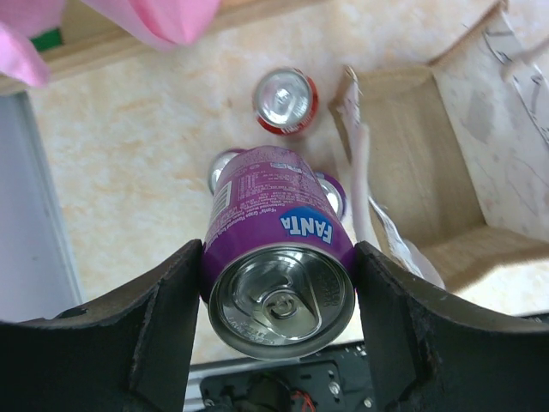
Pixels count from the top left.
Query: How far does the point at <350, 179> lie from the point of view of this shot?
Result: The depth is 42.8 centimeters.
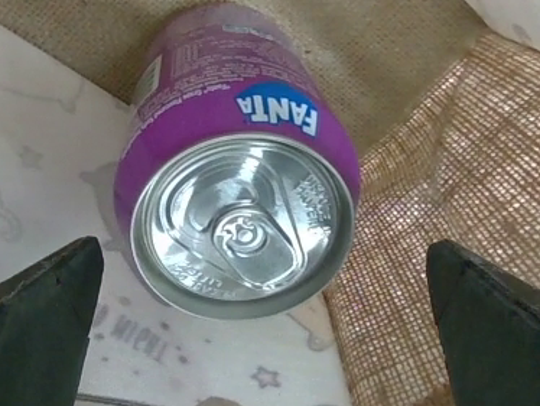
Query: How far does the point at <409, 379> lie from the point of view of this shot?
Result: The depth is 17.2 centimeters.
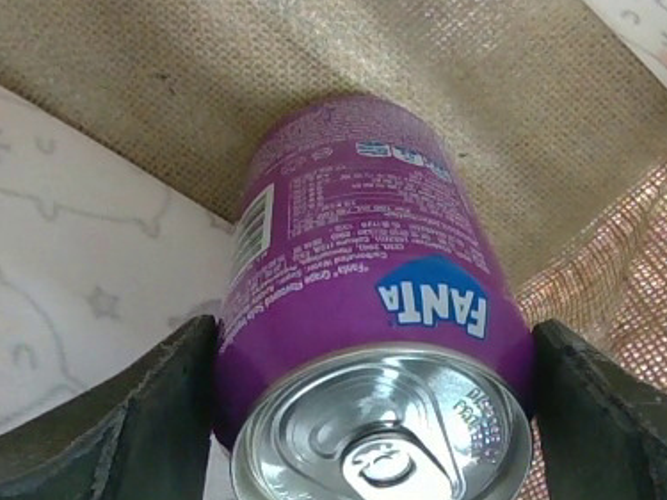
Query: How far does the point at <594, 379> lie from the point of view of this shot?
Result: The depth is 10.6 centimeters.
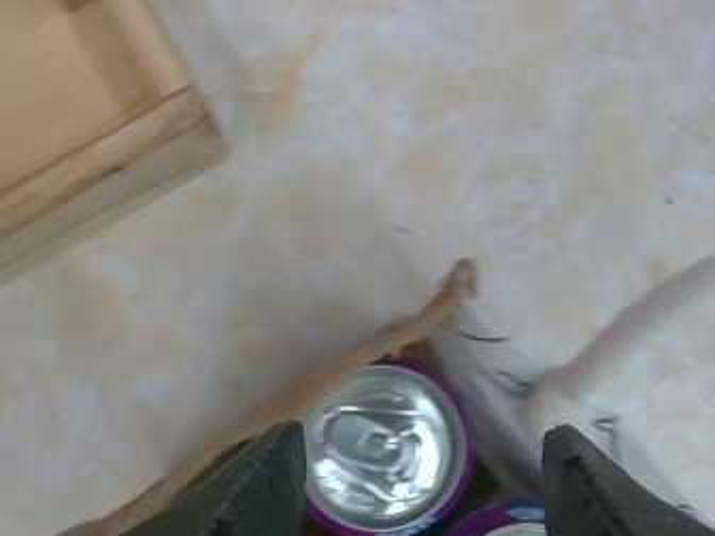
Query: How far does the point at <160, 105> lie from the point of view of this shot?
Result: The depth is 35.3 centimeters.
